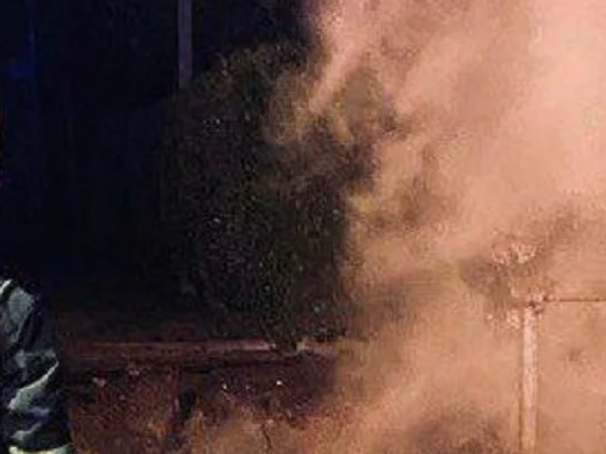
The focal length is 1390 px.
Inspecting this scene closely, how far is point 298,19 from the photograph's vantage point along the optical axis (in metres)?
18.4

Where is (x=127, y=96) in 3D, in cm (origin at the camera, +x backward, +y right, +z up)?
(-2716, -338, 253)

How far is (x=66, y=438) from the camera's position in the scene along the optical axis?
359 centimetres

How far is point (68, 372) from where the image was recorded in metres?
12.5

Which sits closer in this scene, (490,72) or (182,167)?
(490,72)

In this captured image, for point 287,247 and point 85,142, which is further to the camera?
point 85,142

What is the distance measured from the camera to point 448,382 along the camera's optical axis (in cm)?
1039

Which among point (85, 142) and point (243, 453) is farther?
point (85, 142)

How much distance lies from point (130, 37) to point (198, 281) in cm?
831

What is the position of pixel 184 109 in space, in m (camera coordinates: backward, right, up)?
(-15.18, -1.27, 1.27)

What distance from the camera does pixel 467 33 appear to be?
40.8 ft

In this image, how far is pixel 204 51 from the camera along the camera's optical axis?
2137 centimetres

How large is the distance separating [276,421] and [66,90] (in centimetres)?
2276

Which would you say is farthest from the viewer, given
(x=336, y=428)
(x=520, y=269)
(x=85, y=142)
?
(x=85, y=142)

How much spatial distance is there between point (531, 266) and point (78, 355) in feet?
17.9

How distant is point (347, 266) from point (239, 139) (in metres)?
2.40

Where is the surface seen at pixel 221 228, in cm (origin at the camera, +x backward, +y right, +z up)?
(-1381, -80, -2)

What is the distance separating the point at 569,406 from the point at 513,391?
1.35 ft

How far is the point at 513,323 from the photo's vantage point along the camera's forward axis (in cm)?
849

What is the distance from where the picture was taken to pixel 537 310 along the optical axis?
26.9 feet

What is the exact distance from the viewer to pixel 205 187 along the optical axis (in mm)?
14301

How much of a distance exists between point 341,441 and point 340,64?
134 inches

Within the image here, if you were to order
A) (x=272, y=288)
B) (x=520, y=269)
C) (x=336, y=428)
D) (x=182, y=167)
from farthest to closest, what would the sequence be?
(x=182, y=167), (x=272, y=288), (x=336, y=428), (x=520, y=269)
